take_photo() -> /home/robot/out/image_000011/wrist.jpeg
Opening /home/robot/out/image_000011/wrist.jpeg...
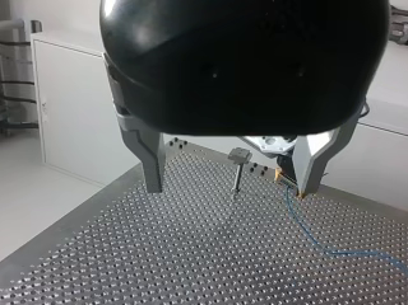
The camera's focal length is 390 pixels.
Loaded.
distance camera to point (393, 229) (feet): 3
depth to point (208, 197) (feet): 3
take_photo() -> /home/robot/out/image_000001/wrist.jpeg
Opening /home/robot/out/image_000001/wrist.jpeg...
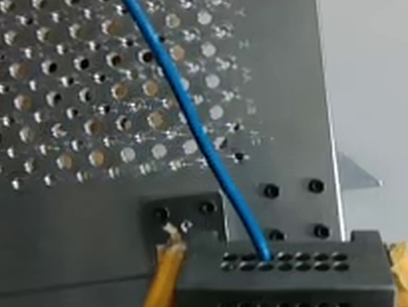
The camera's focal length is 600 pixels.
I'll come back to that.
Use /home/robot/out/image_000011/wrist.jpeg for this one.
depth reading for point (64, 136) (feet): 6
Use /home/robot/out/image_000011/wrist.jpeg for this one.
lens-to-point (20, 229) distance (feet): 6
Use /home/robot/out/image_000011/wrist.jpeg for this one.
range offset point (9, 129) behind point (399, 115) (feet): 3
